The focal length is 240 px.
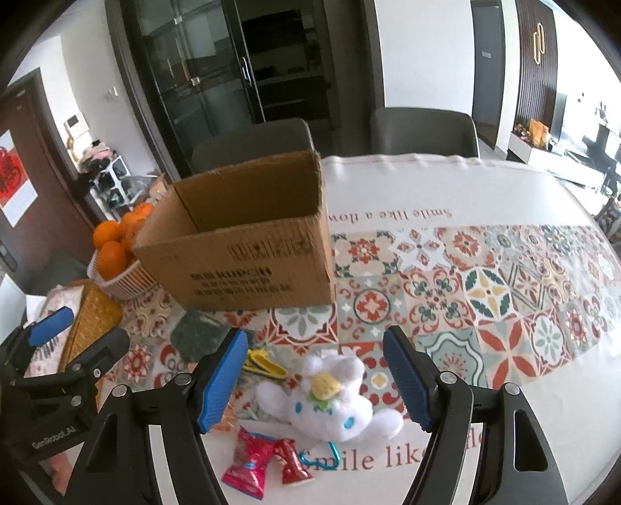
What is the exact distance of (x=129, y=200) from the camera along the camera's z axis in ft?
4.406

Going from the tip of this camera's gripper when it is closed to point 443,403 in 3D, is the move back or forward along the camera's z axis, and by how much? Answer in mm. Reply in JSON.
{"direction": "back", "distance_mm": 66}

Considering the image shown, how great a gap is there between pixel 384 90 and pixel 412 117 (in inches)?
28.21

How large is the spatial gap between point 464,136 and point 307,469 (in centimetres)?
87.2

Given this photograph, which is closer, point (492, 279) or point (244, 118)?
point (492, 279)

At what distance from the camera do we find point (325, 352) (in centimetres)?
27.6

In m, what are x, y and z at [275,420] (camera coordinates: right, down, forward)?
(-0.044, 0.174, 0.231)

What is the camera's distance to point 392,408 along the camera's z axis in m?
0.220

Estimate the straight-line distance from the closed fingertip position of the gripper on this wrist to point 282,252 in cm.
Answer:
11.7

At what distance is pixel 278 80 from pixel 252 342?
3.202m

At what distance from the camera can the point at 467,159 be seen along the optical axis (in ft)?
1.720

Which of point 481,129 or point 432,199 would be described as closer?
point 432,199

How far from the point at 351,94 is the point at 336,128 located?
279 millimetres

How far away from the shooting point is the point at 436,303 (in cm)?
29.1

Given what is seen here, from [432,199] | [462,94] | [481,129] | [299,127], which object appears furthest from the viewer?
[481,129]

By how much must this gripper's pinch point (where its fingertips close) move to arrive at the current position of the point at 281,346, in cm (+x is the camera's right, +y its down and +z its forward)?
(-4.2, 6.3, 16.1)

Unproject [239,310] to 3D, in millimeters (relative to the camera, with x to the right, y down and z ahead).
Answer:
(-109, 63, 332)

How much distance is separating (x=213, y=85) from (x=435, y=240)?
1.524 m

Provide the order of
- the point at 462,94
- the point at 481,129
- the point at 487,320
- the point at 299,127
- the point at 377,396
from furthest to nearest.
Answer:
the point at 481,129 → the point at 462,94 → the point at 299,127 → the point at 487,320 → the point at 377,396

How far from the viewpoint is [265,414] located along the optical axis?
0.235 m

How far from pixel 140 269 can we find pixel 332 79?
151.2 centimetres

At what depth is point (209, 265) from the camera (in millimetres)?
244

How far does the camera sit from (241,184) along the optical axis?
32.4cm

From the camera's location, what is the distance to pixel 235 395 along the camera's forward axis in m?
0.253

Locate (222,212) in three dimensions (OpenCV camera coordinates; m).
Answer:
(-0.149, -0.089, 0.362)

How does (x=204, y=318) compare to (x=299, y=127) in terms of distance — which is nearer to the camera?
(x=204, y=318)

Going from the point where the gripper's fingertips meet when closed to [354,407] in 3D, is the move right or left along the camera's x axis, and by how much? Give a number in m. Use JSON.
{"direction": "right", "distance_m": 0.036}
